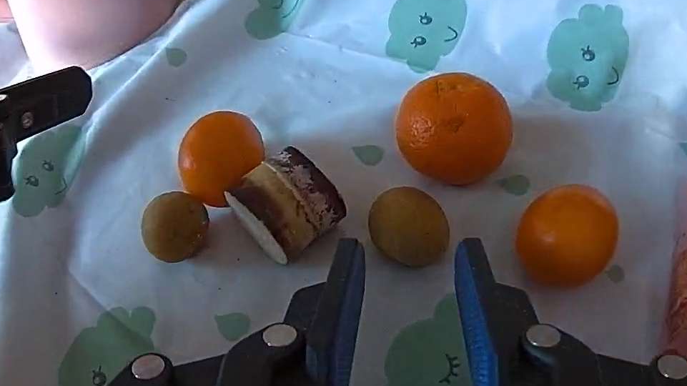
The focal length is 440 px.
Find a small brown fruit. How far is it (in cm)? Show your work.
Pixel: (409, 231)
Opposite edges: (393, 260), (426, 193)
Span in pixels = sqrt((426 - 393)^2 + (260 - 193)^2) = 75 px
Actual span: about 2.5 cm
Distance = focal length * actual span / span in pixels = 440 * 2.5 / 75 = 14.7 cm
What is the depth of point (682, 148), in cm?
19.1
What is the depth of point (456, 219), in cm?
16.6
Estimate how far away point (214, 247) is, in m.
0.154
